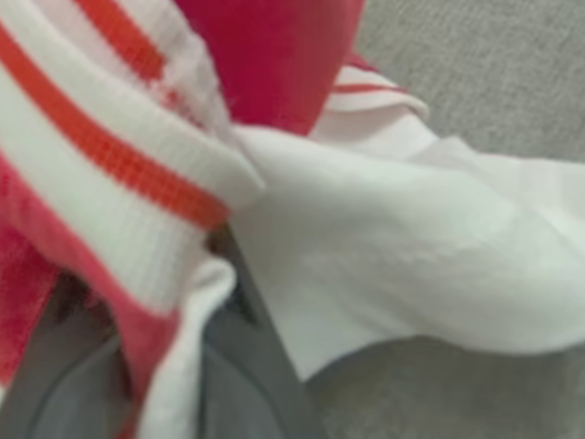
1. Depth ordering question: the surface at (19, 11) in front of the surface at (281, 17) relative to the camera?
yes
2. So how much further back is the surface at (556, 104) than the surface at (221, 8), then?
around 4 in
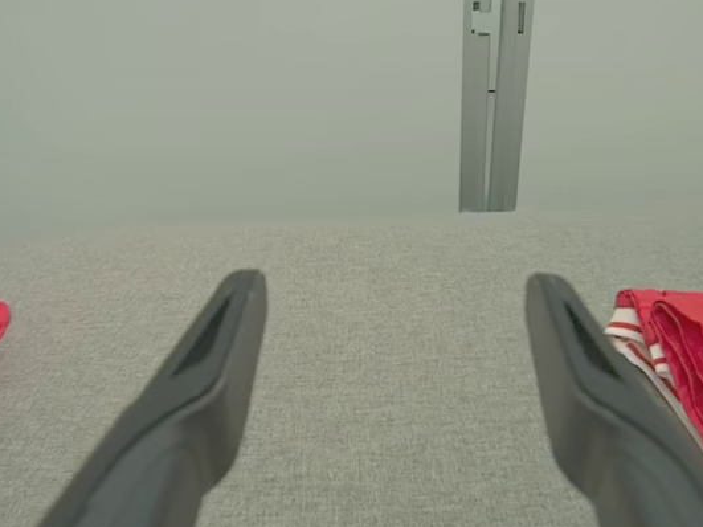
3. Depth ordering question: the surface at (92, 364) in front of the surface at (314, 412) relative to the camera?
no
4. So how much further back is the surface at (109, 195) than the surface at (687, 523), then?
around 31 in
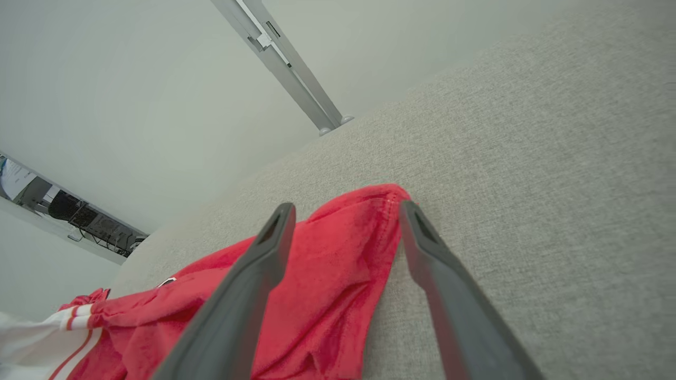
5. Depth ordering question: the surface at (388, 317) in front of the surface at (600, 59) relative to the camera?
yes
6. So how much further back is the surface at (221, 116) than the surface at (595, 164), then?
around 22 in
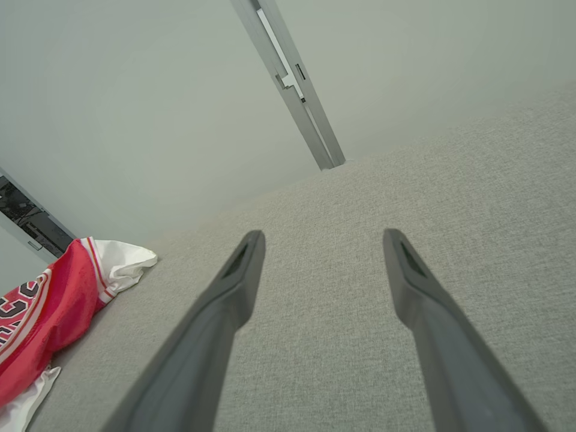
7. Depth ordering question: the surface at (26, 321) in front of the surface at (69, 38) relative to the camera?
yes
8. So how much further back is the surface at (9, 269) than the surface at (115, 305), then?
around 15 in
